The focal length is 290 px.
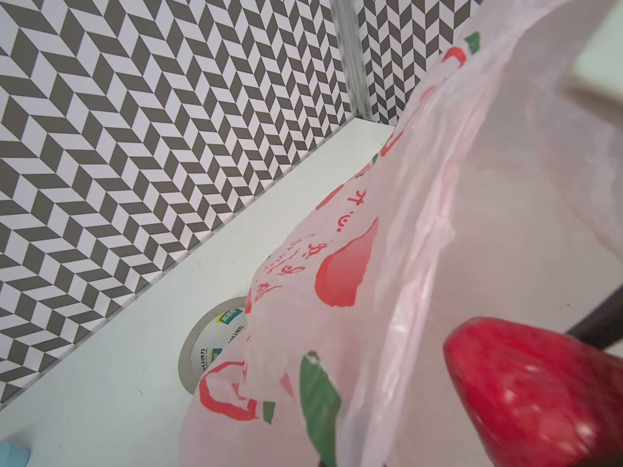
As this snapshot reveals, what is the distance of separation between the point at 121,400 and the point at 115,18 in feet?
1.360

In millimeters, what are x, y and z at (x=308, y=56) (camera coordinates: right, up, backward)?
(2, 299, -554)

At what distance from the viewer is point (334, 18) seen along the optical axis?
55.8cm

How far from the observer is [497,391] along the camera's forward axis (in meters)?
0.080

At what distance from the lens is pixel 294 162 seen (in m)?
0.605

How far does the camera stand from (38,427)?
366mm

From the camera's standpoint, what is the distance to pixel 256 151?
1.797ft

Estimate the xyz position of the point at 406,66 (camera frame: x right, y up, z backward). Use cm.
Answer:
(18.2, 29.1, -54.8)

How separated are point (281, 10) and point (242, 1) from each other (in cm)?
6.8

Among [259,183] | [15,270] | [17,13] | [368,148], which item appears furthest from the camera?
[259,183]

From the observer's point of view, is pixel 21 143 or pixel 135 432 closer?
pixel 135 432

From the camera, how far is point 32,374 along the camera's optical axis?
0.441 meters

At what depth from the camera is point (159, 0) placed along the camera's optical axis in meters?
0.402

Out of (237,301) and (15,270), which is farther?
(15,270)

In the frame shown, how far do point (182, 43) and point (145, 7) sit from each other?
0.046m

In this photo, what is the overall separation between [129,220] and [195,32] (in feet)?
0.867

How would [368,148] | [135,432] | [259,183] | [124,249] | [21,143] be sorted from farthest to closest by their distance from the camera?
[259,183] > [368,148] > [124,249] > [21,143] > [135,432]

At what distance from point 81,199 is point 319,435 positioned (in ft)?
1.507

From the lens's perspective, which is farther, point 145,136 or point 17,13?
point 145,136

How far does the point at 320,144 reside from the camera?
2.037 ft

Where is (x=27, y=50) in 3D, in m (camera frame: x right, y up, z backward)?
(-0.288, 0.173, -0.351)

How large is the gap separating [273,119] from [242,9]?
0.148 metres

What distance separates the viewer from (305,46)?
1.788 ft
